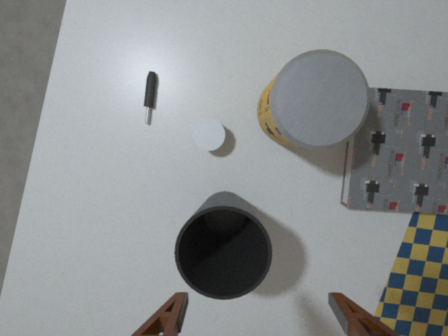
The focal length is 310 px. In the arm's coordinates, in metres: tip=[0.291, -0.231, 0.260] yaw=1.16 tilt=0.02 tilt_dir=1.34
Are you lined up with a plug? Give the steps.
Plug: at (150, 93)
Where the gripper would land: (240, 202)
Offset right in the picture ~ -0.092 m
Offset up in the picture ~ 0.115 m
Picture right, in the arm's axes = (cos(yaw), sin(yaw)) = (cos(1.16), sin(1.16)) = (0.399, 0.917)
Picture up, in the arm's axes = (-sin(yaw), cos(yaw)) = (-0.917, 0.399)
Move = offset right * picture right + offset up * picture up = -0.092 * (0.399, 0.917) + 0.115 * (-0.917, 0.399) = (-0.142, -0.038) m
Target = tip + move = (0.291, -0.231) + (-0.142, -0.038) = (0.149, -0.269) m
Distance to move = sqrt((-0.142)**2 + (-0.038)**2) = 0.147 m
Lined up (within 0.02 m)? 0.147 >= 0.02, so no
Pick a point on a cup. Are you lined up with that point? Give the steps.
Cup: at (223, 248)
Where the gripper would land: (240, 202)
Offset right in the picture ~ -0.019 m
Offset up in the picture ~ -0.045 m
Picture right, in the arm's axes = (cos(yaw), sin(yaw)) = (cos(1.16), sin(1.16)) = (0.399, 0.917)
Picture up, in the arm's axes = (-sin(yaw), cos(yaw)) = (-0.917, 0.399)
Move = offset right * picture right + offset up * picture up = -0.019 * (0.399, 0.917) + (-0.045) * (-0.917, 0.399) = (0.034, -0.035) m
Target = tip + move = (0.291, -0.231) + (0.034, -0.035) = (0.325, -0.266) m
Distance to move = sqrt(0.034**2 + (-0.035)**2) = 0.049 m
Lined up (within 0.02 m)? 0.049 >= 0.02, so no
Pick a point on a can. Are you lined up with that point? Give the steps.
Can: at (315, 101)
Where the gripper would land: (240, 202)
Offset right in the picture ~ 0.053 m
Offset up in the picture ~ 0.094 m
Picture right, in the arm's axes = (cos(yaw), sin(yaw)) = (cos(1.16), sin(1.16)) = (0.399, 0.917)
Picture up, in the arm's axes = (-sin(yaw), cos(yaw)) = (-0.917, 0.399)
Move = offset right * picture right + offset up * picture up = 0.053 * (0.399, 0.917) + 0.094 * (-0.917, 0.399) = (-0.065, 0.086) m
Target = tip + move = (0.291, -0.231) + (-0.065, 0.086) = (0.226, -0.145) m
Distance to move = sqrt((-0.065)**2 + 0.086**2) = 0.108 m
Lined up (within 0.02 m)? 0.108 >= 0.02, so no
